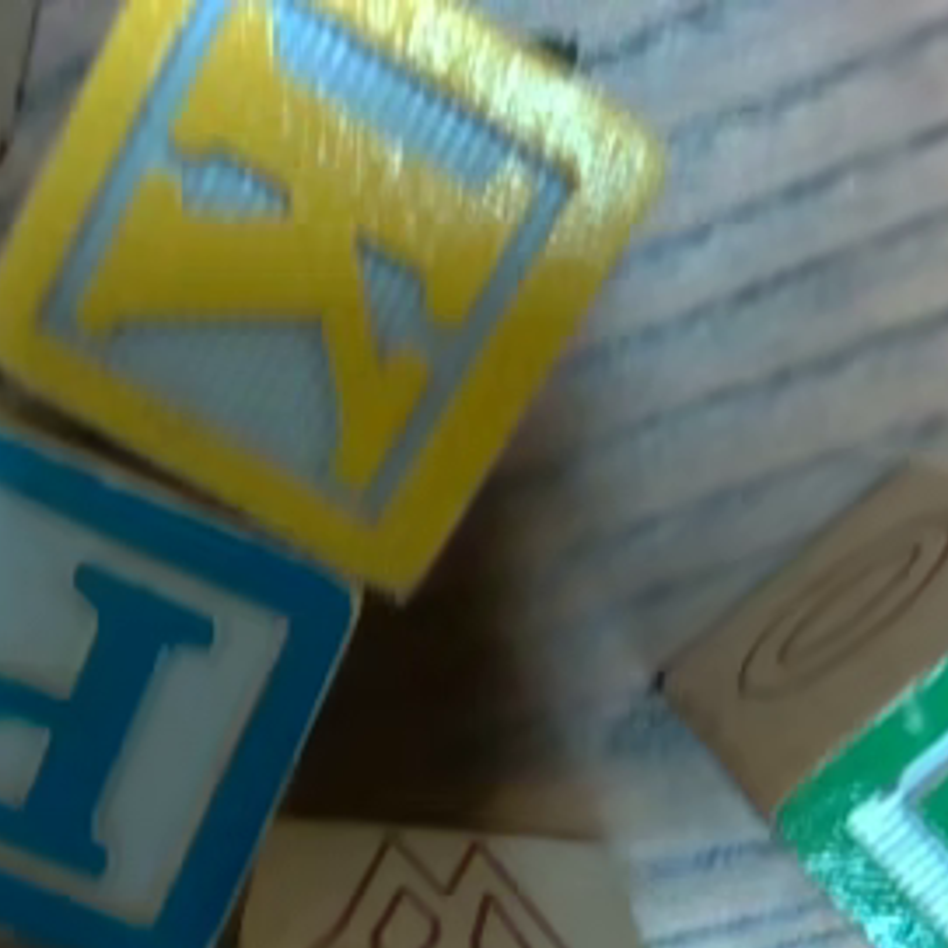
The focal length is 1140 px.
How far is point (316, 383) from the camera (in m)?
0.07
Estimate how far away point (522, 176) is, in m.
0.06
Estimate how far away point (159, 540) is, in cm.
6.8
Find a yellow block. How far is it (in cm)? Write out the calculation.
Position in the image: (341, 197)
Edges: (78, 101), (544, 372)
Span in the image = √((544 - 78)² + (372 - 101)²) = 539 px
Actual span ≈ 3.0 cm
Depth = focal length · actual span / span in the image = 1140 · 3.0 / 539 = 6.3 cm
